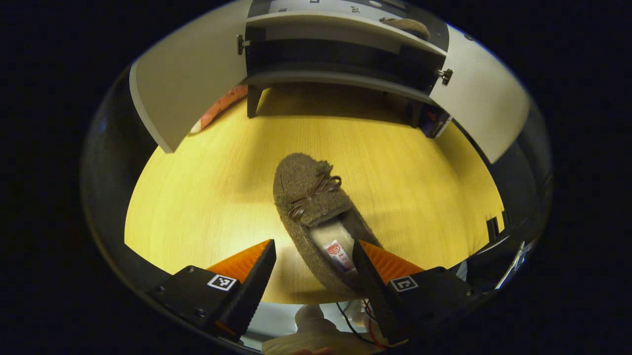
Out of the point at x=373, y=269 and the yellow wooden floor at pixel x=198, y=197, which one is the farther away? The yellow wooden floor at pixel x=198, y=197.
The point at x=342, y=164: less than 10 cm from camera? No.
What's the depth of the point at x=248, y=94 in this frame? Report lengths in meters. 0.290 m.
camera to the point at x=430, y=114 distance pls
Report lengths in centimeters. 31.8 cm.
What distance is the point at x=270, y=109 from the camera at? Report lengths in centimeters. 37.7 cm.
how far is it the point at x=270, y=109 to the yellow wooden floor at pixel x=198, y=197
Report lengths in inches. 12.1 in.
